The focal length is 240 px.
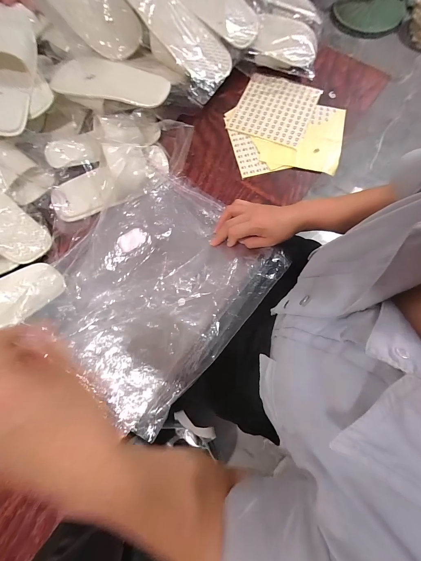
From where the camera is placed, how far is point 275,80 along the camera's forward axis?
550 mm

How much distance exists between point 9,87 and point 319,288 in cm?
66.9

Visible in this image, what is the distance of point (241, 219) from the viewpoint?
40.5 centimetres

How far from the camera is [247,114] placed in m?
0.526

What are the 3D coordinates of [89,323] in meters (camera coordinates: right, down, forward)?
(-0.203, 0.072, 0.405)

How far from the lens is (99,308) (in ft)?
1.363

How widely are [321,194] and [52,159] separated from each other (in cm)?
122.5

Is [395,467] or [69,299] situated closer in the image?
[395,467]

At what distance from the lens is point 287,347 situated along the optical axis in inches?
10.84

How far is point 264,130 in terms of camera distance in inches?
20.11

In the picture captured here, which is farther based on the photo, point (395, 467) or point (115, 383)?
point (115, 383)

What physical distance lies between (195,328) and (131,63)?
0.544m

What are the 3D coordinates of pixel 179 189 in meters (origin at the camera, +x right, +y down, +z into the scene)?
(-0.060, -0.177, 0.468)

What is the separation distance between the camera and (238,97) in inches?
21.94

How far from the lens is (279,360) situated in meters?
0.280

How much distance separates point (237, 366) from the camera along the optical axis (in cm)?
51.7

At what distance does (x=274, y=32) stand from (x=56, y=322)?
28.90 inches

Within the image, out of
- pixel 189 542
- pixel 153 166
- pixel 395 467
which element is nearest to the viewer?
pixel 395 467

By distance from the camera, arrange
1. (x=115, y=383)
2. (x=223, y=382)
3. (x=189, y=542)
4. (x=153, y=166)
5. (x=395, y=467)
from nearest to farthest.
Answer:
(x=395, y=467) < (x=189, y=542) < (x=115, y=383) < (x=153, y=166) < (x=223, y=382)

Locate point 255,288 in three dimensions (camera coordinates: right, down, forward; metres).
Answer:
(0.080, 0.013, 0.427)

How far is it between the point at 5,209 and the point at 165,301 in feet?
1.085

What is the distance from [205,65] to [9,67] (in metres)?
0.364

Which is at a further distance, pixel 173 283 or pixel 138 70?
pixel 138 70
